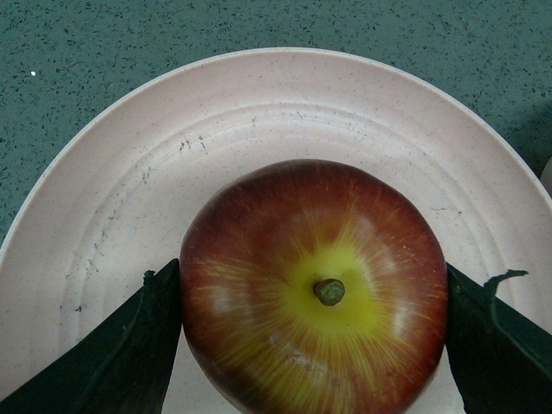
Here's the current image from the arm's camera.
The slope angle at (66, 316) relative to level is 29°.
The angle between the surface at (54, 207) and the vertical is 42°.
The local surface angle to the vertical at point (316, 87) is 44°.
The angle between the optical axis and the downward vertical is 18°.
